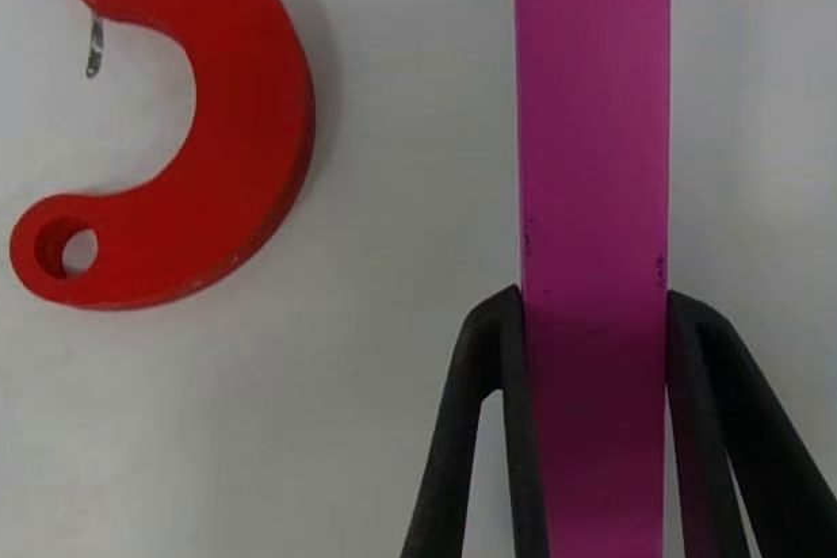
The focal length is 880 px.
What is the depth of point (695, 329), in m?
0.116
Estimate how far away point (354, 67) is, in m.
0.154
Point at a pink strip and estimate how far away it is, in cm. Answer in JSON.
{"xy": [593, 151], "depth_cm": 11.3}
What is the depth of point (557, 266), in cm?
11.7
